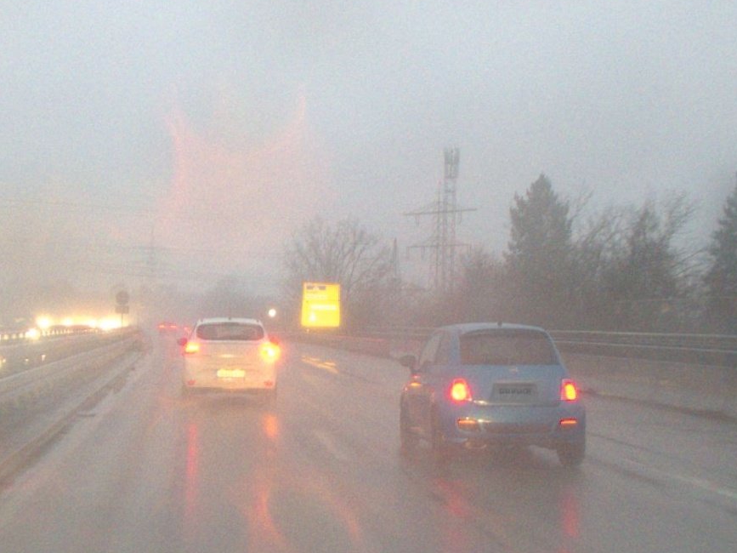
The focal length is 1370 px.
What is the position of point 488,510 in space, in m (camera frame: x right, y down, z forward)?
(1.18, 2.20, 13.69)

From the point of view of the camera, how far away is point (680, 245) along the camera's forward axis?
46.0 ft

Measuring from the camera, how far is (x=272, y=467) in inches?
914

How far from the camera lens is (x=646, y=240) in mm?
14047

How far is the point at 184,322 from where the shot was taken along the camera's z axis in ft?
76.4

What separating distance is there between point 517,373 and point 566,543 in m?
1.66

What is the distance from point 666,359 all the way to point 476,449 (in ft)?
6.79

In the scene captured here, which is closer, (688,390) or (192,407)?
(688,390)

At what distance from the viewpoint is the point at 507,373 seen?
13947 mm

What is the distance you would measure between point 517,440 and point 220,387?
10209 mm

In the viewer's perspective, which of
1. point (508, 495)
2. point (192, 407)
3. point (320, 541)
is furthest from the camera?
point (192, 407)

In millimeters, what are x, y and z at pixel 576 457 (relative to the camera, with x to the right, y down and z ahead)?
(2060, 1719, 13891)

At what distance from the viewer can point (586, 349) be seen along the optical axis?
14047mm

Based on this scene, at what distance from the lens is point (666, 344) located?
556 inches

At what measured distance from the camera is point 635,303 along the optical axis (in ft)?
46.1

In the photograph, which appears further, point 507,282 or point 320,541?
point 507,282

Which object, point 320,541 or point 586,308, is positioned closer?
point 320,541

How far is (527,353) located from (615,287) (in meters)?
1.11

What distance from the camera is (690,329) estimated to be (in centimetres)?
1393

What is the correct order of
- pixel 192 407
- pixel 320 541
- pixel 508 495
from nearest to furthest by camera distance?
pixel 320 541
pixel 508 495
pixel 192 407

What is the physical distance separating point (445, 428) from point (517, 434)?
0.71 m

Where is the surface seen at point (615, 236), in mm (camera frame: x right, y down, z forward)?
(2453, -382, 14073)

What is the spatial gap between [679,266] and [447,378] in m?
2.50
